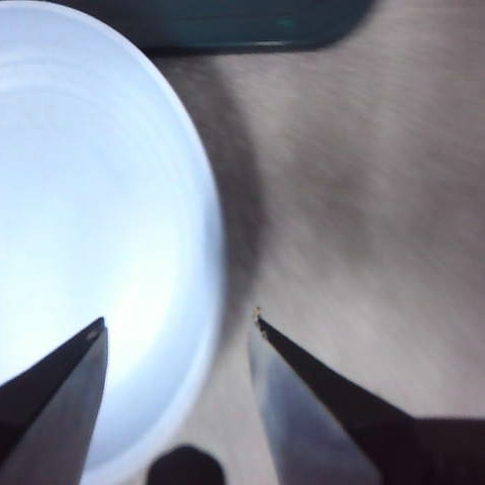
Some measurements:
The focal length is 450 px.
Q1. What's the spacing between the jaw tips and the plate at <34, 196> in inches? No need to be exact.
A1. About 5 inches.

